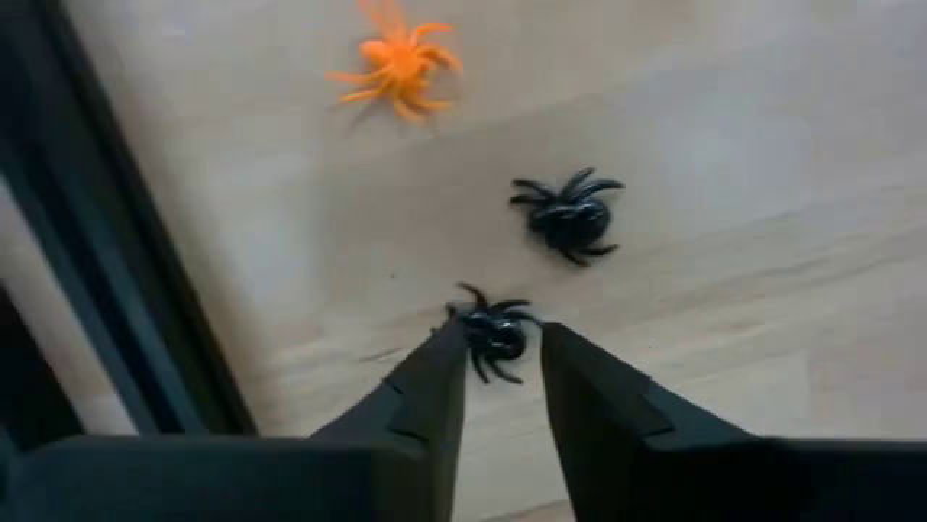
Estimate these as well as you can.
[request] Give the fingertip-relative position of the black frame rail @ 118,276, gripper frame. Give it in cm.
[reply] left 9.9 centimeters / up 1.2 centimeters / forward 1.4 centimeters
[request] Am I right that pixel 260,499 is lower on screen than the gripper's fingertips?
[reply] yes
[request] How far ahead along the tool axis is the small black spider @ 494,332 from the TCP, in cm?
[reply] 2.2 centimeters
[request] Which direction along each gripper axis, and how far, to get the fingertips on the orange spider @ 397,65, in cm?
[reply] left 2.7 centimeters / up 6.2 centimeters / forward 2.8 centimeters
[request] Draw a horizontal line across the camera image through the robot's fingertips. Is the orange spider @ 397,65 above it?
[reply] yes
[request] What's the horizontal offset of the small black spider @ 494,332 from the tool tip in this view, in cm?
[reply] left 0.2 centimeters
